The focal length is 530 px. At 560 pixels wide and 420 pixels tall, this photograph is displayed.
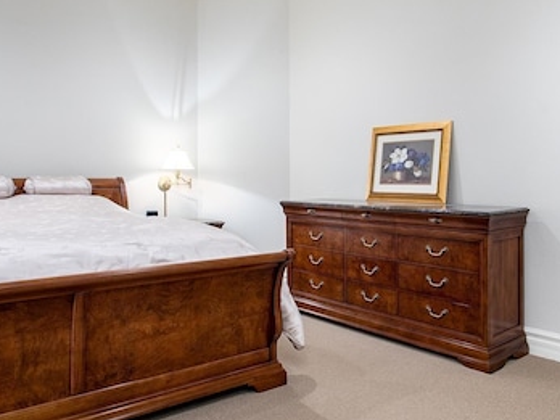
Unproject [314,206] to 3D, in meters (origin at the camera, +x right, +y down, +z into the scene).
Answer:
(0.26, -0.02, 3.94)

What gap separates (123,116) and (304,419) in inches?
129

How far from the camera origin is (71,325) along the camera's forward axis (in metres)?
2.15

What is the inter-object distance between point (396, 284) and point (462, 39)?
171 centimetres

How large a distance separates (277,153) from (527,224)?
94.9 inches

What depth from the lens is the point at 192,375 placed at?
2.47 metres

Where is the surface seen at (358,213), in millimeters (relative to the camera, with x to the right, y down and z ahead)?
(540, 22, 3634)

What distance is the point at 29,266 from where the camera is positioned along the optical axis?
6.88 ft

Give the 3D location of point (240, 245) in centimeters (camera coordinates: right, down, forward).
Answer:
(-20, 18, 268)

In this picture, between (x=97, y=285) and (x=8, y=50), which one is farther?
(x=8, y=50)

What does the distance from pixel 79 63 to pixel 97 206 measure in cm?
141

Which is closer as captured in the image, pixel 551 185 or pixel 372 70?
pixel 551 185

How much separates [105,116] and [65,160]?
1.68 ft

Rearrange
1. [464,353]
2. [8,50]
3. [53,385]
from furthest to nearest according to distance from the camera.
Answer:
[8,50] > [464,353] > [53,385]

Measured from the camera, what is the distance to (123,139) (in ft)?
15.5

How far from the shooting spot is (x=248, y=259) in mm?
2564

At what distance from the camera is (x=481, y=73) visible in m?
3.45

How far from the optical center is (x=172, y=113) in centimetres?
500

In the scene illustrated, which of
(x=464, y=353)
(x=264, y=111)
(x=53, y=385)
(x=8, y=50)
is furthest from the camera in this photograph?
(x=264, y=111)

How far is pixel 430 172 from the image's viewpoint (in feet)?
12.1

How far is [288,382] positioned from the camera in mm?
2807

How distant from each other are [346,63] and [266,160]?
117 cm

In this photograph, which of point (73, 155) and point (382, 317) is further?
point (73, 155)
